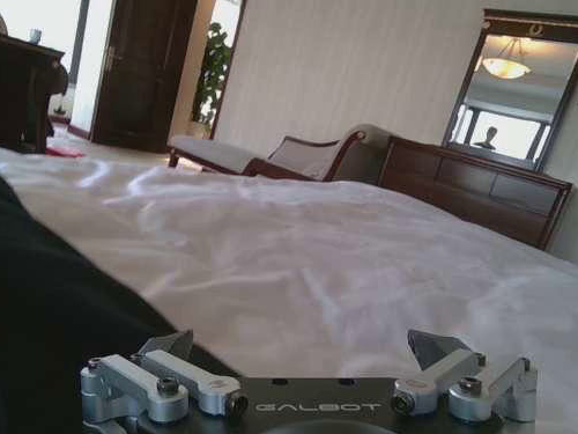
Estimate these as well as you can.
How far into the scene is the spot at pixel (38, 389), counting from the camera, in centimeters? Approx. 21.2 cm
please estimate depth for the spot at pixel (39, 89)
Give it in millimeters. Approx. 3163 mm
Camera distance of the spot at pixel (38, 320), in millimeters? Approx. 246 mm
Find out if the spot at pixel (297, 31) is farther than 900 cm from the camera No
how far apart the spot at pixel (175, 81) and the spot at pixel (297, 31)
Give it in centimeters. Approx. 171.8 cm
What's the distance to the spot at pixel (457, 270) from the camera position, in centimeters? Approx. 71.4 cm
